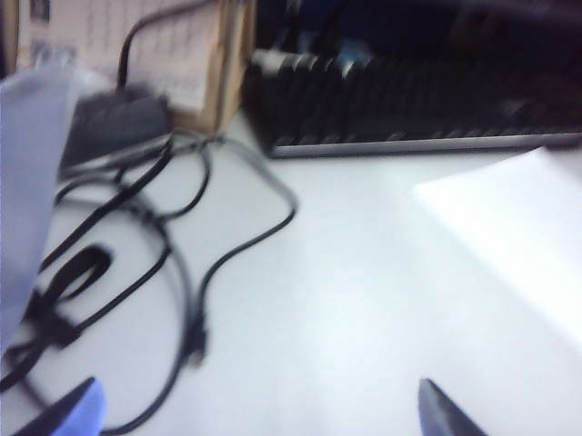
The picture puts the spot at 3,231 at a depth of 24.1 cm.
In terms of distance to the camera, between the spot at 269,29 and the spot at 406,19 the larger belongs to the spot at 406,19.
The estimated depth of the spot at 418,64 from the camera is 50.3 cm.
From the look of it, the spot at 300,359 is 24.6 cm from the camera.
